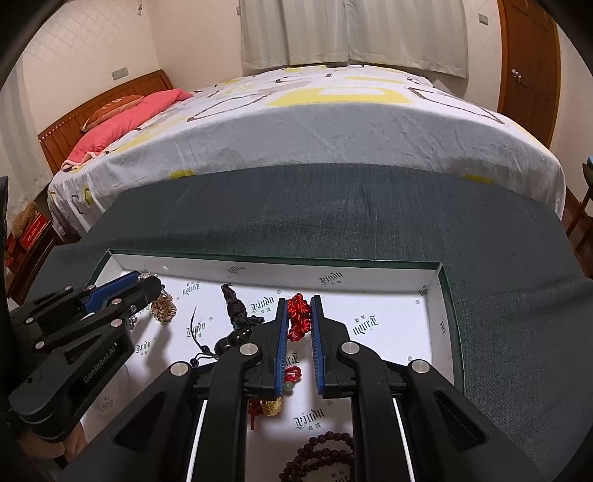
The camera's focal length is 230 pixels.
farthest of the surface at x=265, y=416 and the surface at x=273, y=66: the surface at x=273, y=66
camera range gap the surface at x=144, y=128 over the surface at x=294, y=122: 14 inches
the surface at x=234, y=188 camera range: 13 inches
the surface at x=364, y=163 z-depth: 13 inches
